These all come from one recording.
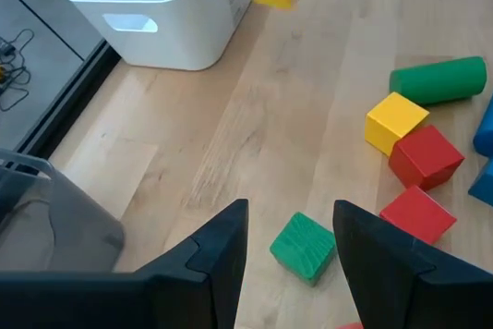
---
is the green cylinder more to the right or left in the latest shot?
Right
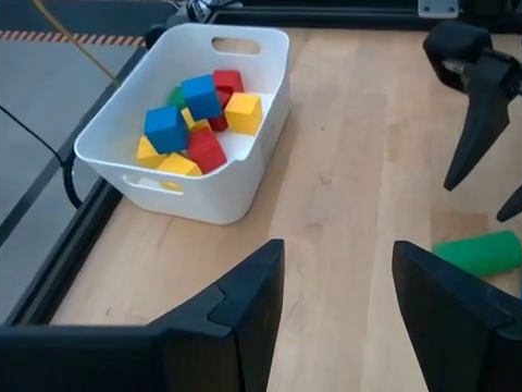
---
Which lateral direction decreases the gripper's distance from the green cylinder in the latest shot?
Right
